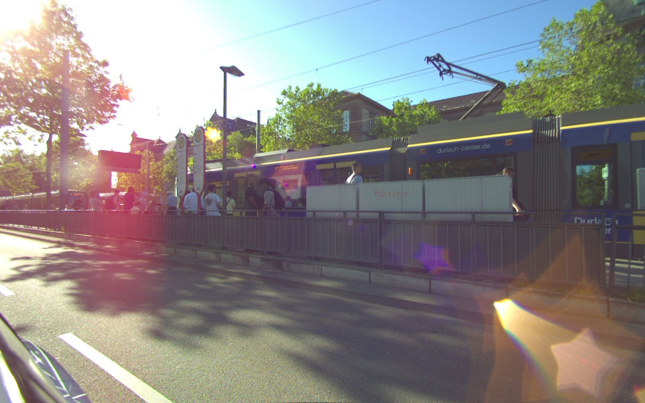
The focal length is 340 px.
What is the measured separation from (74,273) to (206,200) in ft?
11.2

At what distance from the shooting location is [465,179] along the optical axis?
4.82m

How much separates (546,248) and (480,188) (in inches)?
42.3

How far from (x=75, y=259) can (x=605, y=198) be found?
13117 millimetres

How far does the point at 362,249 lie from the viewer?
5.85m

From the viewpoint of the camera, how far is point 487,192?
4633 millimetres

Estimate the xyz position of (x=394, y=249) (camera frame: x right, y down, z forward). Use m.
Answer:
(1.23, 0.75, 5.36)

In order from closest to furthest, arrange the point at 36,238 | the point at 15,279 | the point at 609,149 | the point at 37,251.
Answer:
1. the point at 609,149
2. the point at 15,279
3. the point at 37,251
4. the point at 36,238

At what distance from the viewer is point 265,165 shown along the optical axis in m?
12.6

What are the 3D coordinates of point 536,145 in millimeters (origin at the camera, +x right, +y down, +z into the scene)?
(4829, -1177, 7384)

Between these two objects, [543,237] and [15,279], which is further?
[15,279]

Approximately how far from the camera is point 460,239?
4771 millimetres

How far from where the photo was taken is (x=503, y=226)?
445 centimetres

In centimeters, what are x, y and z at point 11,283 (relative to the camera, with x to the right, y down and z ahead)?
(-605, 161, 664)

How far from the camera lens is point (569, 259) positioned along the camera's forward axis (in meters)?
4.03

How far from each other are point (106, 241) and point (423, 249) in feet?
37.1

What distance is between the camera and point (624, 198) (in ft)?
21.2

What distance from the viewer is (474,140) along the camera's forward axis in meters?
8.11

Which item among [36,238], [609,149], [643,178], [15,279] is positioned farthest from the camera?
[36,238]

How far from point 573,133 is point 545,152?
59cm

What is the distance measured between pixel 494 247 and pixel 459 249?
1.47 ft

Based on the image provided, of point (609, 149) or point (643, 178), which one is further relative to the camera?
point (609, 149)

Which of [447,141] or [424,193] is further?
[447,141]
